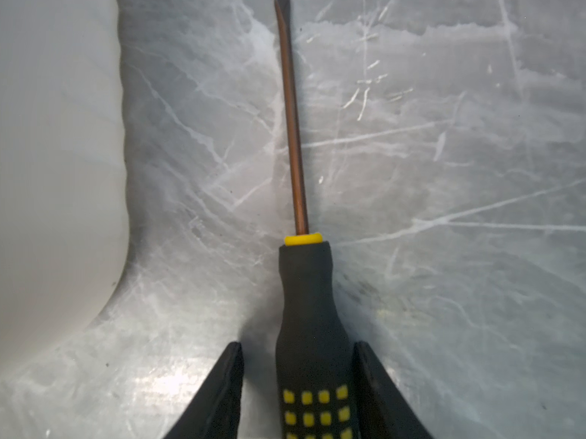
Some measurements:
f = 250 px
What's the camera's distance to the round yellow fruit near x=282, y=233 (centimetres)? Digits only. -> No round yellow fruit in view
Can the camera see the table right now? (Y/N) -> Y
